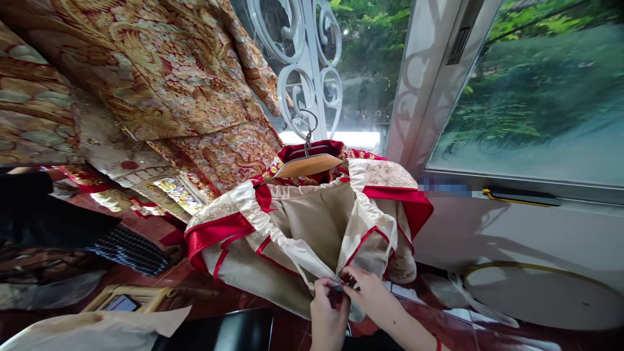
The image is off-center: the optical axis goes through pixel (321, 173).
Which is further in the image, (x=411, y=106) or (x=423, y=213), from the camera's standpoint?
(x=411, y=106)

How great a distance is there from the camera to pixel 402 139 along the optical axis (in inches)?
22.07

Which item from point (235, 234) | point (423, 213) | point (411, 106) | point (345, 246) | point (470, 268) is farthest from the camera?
point (470, 268)

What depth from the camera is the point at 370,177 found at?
12.61 inches

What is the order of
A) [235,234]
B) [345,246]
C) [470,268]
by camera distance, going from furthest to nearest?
[470,268]
[345,246]
[235,234]

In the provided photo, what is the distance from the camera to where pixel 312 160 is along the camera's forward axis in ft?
0.876

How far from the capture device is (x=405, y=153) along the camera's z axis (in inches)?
23.43

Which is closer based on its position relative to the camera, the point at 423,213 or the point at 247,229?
the point at 247,229

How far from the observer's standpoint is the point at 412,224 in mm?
474

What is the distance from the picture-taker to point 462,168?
59.4 cm

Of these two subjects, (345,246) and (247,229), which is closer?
(247,229)

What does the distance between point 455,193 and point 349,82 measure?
2.237 feet

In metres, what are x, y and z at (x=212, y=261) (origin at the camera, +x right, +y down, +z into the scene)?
(-0.178, 0.191, 0.256)

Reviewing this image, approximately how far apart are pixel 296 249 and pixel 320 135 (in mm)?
306

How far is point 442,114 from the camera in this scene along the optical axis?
1.507 feet

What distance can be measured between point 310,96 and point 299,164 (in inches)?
6.30

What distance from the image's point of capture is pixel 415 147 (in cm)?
56.3

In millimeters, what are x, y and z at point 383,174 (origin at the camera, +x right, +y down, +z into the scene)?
(134, 3, 334)

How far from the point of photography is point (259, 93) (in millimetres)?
521

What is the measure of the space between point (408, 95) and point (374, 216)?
1.526 feet

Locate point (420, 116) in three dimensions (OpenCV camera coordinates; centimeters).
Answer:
(30.9, -23.3, 48.2)

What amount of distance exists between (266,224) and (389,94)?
573 millimetres

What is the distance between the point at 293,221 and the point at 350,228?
12.5 centimetres
